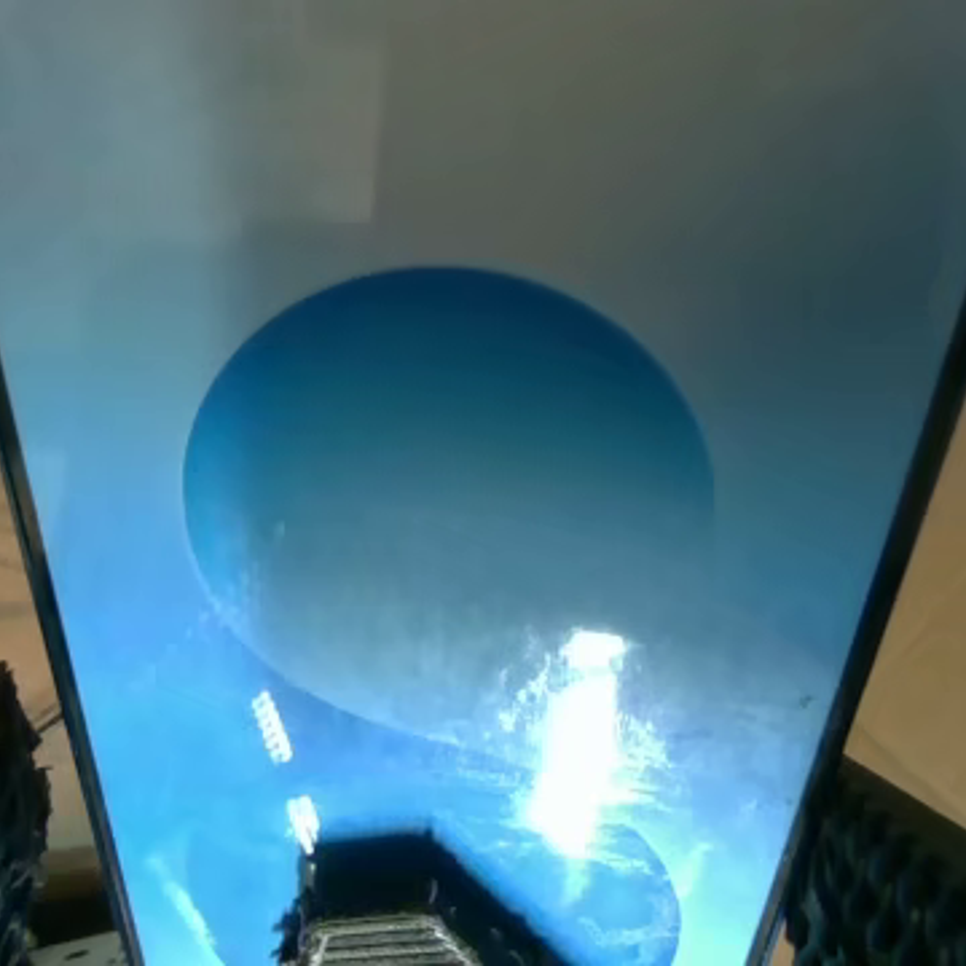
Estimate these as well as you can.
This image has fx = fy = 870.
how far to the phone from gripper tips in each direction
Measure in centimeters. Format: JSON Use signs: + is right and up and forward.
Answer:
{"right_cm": 0.6, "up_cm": 5.5, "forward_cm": -0.2}
